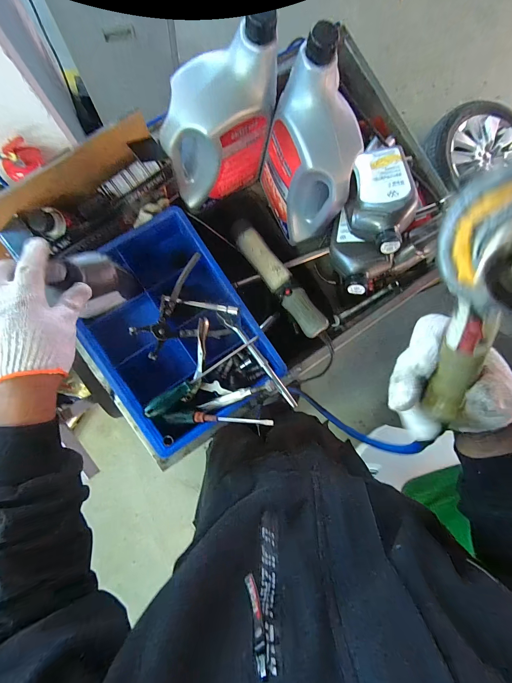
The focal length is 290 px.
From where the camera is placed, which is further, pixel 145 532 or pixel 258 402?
pixel 145 532

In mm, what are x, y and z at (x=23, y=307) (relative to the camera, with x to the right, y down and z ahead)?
(-243, -35, 299)

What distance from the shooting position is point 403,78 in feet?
5.449

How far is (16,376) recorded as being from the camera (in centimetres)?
28.8

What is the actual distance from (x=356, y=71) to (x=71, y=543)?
3.129 feet

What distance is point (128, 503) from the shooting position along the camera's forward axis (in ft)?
4.601

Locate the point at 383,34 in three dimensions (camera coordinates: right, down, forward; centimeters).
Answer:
(68.6, -164.6, 153.0)

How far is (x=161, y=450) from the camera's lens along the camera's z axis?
1.691 ft

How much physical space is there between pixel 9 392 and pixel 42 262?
0.149 m

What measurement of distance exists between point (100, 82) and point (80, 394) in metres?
1.099

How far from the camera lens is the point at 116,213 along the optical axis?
533mm

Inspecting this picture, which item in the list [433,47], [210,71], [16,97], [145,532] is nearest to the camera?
[210,71]

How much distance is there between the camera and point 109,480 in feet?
4.546

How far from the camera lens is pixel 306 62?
407 millimetres

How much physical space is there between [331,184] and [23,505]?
0.591 metres

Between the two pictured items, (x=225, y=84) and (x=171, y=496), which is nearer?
(x=225, y=84)

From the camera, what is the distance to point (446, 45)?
1573mm

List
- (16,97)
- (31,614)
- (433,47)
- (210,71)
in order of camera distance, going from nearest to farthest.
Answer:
(31,614)
(210,71)
(16,97)
(433,47)

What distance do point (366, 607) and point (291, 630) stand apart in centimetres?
5.8

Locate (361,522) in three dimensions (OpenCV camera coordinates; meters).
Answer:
(0.106, 0.183, 0.288)

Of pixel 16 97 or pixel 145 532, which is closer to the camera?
pixel 16 97

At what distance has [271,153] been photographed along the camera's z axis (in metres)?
0.554

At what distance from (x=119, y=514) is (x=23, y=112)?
164.8cm
